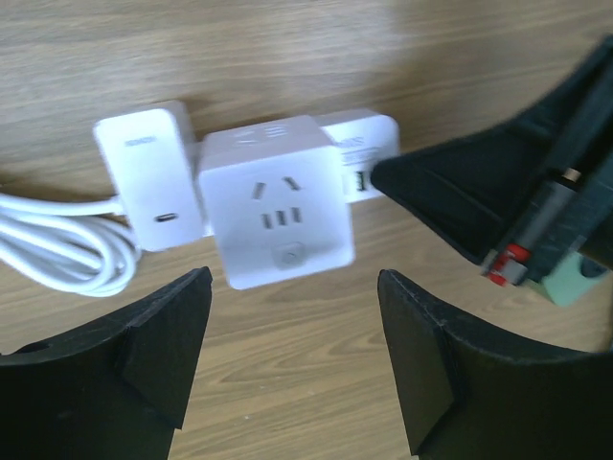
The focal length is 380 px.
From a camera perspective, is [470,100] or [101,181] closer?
[101,181]

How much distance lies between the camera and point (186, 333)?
12.2 cm

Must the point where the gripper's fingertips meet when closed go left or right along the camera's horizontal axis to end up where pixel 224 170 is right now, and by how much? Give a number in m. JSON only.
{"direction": "left", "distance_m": 0.028}

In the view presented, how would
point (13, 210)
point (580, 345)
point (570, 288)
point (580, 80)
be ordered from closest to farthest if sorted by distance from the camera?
point (580, 80), point (13, 210), point (570, 288), point (580, 345)

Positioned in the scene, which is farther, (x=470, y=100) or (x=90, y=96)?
(x=470, y=100)

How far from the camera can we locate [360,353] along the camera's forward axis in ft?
1.058

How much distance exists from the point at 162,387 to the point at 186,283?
0.034 metres

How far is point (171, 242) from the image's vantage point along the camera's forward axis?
164 mm

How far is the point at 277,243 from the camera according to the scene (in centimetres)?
16.4

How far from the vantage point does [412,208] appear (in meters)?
0.197

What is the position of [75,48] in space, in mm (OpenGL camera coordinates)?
(-123, 99, -195)

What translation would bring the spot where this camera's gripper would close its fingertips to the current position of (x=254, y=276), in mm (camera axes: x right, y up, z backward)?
(-19, -2, -19)

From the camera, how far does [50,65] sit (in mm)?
196

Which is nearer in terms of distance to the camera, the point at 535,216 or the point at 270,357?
the point at 535,216

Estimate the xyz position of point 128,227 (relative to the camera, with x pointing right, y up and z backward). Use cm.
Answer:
(-11.4, 0.5, -23.6)

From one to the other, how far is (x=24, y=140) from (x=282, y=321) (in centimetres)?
20.2

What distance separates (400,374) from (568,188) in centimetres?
9.1

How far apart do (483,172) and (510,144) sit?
0.017 metres

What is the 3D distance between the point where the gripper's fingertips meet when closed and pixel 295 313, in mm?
150

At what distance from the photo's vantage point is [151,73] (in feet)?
0.680

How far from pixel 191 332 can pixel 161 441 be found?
34mm

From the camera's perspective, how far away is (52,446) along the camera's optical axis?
6.3cm

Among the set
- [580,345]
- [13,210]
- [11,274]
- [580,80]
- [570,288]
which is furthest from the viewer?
[580,345]

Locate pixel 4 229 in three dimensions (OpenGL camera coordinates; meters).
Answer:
(-0.164, 0.003, -0.199)

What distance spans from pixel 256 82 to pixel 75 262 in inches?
6.01

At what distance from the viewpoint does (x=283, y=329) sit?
0.295 metres

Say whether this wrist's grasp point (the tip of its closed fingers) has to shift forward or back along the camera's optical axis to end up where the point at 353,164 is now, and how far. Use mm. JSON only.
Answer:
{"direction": "forward", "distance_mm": 65}
